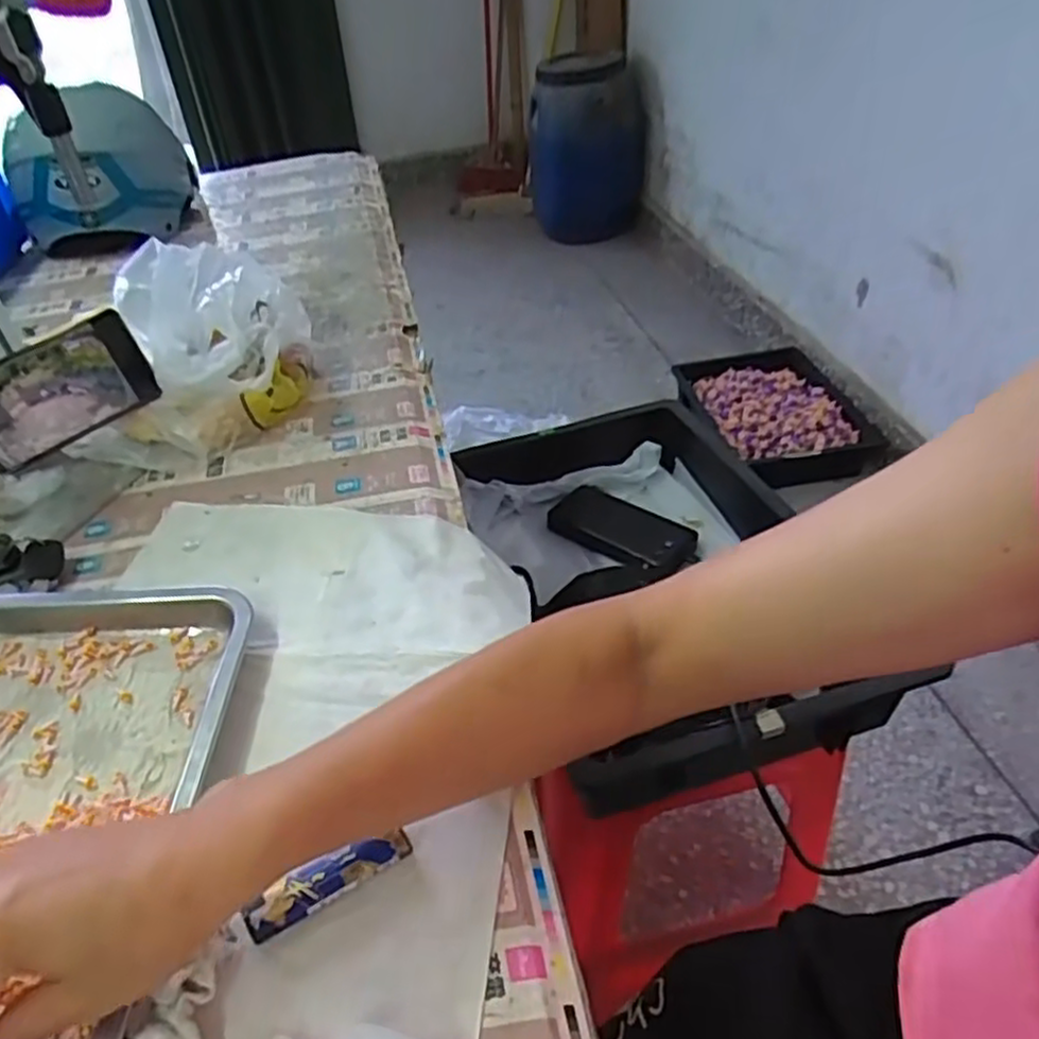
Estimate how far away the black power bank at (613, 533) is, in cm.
84.2
